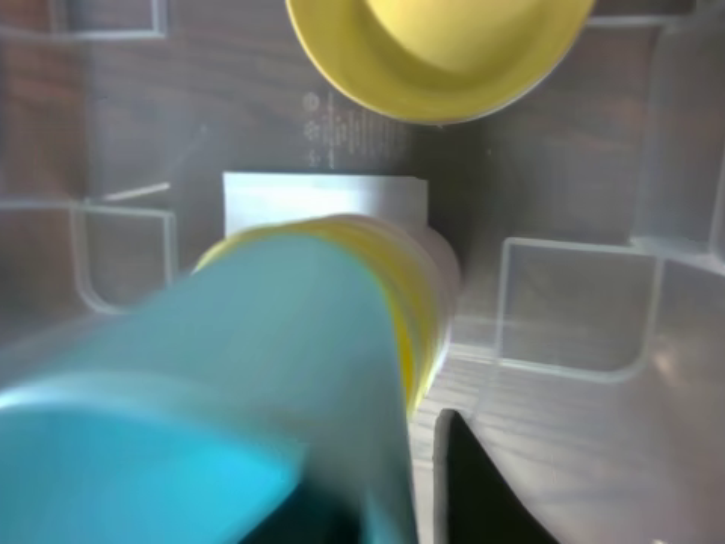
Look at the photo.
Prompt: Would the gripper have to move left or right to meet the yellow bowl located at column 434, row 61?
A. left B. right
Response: B. right

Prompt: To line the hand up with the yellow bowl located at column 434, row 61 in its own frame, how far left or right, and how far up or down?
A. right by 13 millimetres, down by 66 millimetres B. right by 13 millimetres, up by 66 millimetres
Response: B. right by 13 millimetres, up by 66 millimetres

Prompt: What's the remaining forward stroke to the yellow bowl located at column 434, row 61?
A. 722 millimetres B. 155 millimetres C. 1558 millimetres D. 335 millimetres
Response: B. 155 millimetres

